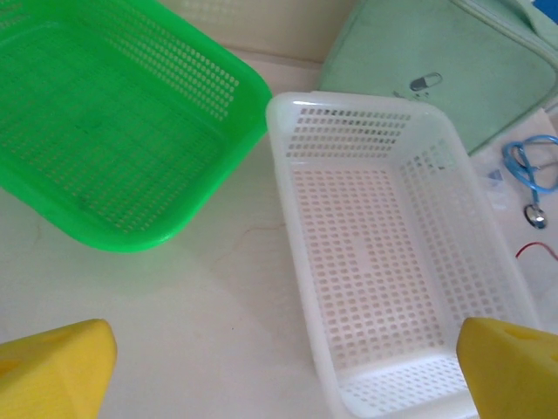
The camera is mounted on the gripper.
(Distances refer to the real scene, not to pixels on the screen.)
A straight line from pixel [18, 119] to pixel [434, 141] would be 515 millimeters long.
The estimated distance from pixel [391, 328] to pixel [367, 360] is 52 millimeters.
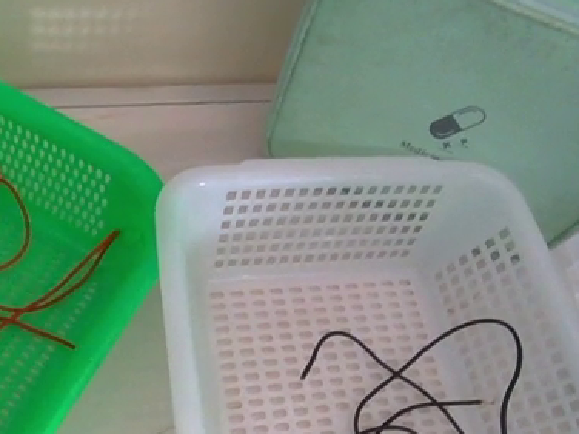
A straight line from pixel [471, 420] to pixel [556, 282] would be 120 millimeters long.
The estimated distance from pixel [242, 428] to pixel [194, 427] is 109 millimeters.
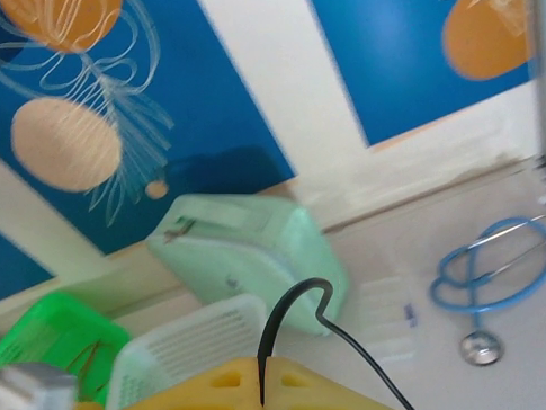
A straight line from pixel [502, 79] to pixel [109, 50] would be 559 millimeters long.
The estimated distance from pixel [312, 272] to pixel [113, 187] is 382 millimeters.
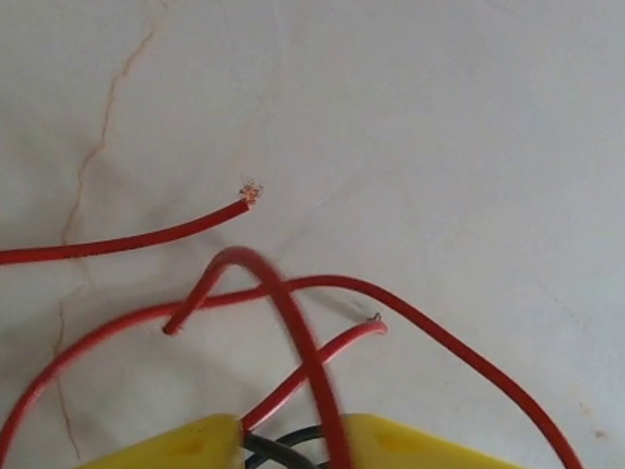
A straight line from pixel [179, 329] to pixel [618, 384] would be 174 millimeters long.
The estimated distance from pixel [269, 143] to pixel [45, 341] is 80 millimeters.
